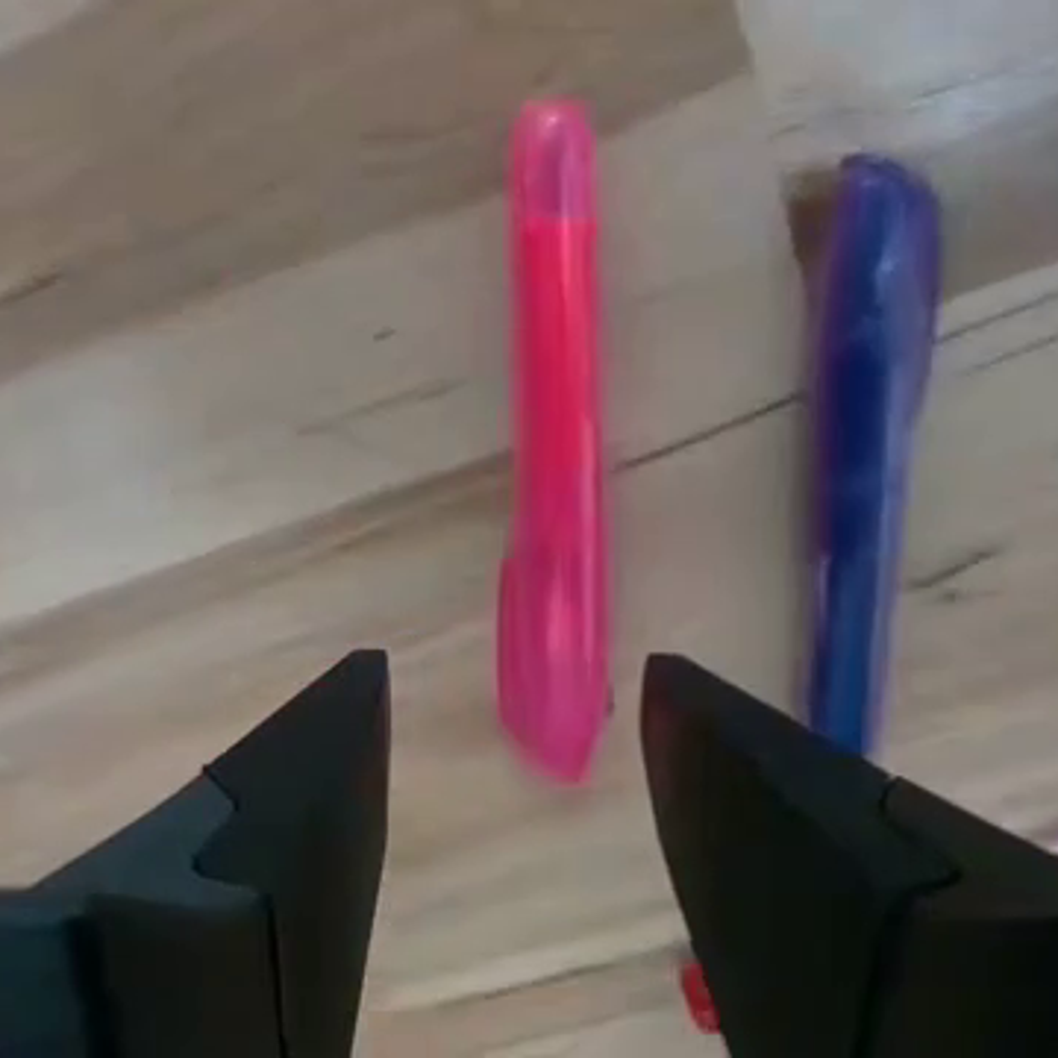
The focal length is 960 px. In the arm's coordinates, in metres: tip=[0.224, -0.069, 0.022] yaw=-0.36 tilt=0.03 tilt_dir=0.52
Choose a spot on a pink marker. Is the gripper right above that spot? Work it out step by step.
Pink marker: pixel (548, 442)
Spot straight below the gripper: (516, 626)
Offset right in the picture ~ 0.003 m
Offset up in the picture ~ 0.026 m
Picture right, in the arm's axes = (cos(yaw), sin(yaw)) = (cos(-0.36), sin(-0.36)) = (0.936, -0.352)
Picture up, in the arm's axes = (-sin(yaw), cos(yaw)) = (0.352, 0.936)
Move = offset right * picture right + offset up * picture up = 0.003 * (0.936, -0.352) + 0.026 * (0.352, 0.936) = (0.012, 0.023) m
Target = tip + move = (0.224, -0.069) + (0.012, 0.023) = (0.236, -0.046) m
Length of the move = sqrt(0.012**2 + 0.023**2) = 0.026 m
Lined up (within 0.02 m)? 0.026 >= 0.02, so no
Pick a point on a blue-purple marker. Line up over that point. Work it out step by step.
Blue-purple marker: pixel (865, 442)
Spot straight below the gripper: (516, 626)
Offset right in the picture ~ 0.042 m
Offset up in the picture ~ 0.027 m
Picture right, in the arm's axes = (cos(yaw), sin(yaw)) = (cos(-0.36), sin(-0.36)) = (0.936, -0.352)
Picture up, in the arm's axes = (-sin(yaw), cos(yaw)) = (0.352, 0.936)
Move = offset right * picture right + offset up * picture up = 0.042 * (0.936, -0.352) + 0.027 * (0.352, 0.936) = (0.049, 0.010) m
Target = tip + move = (0.224, -0.069) + (0.049, 0.010) = (0.273, -0.059) m
Length of the move = sqrt(0.049**2 + 0.010**2) = 0.050 m
Lined up already (within 0.02 m)? 0.050 >= 0.02, so no
